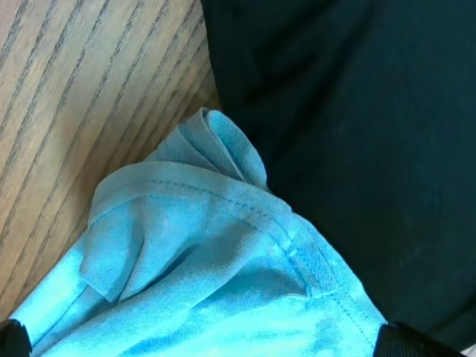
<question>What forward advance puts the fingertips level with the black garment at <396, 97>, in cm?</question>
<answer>10.4 cm</answer>
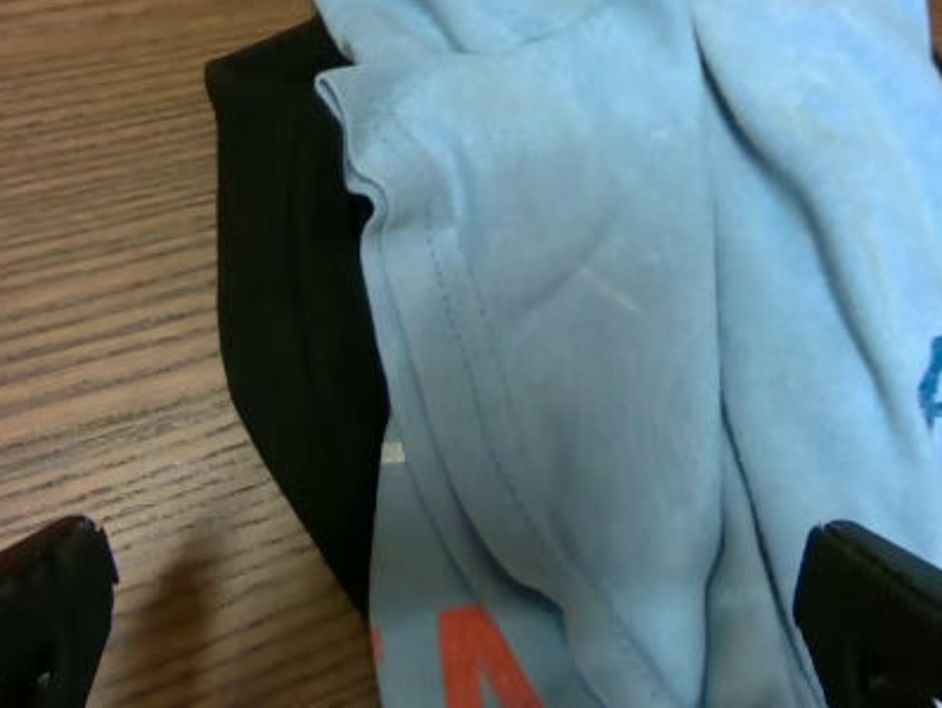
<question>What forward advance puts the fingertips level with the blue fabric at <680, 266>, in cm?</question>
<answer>6.6 cm</answer>
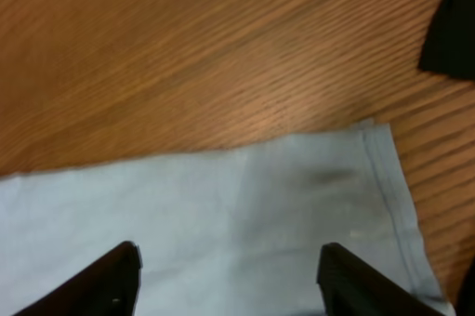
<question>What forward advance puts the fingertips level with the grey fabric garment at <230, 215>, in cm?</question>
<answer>10.5 cm</answer>
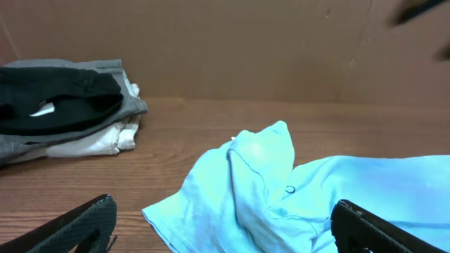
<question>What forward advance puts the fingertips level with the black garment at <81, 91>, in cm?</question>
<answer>29.0 cm</answer>
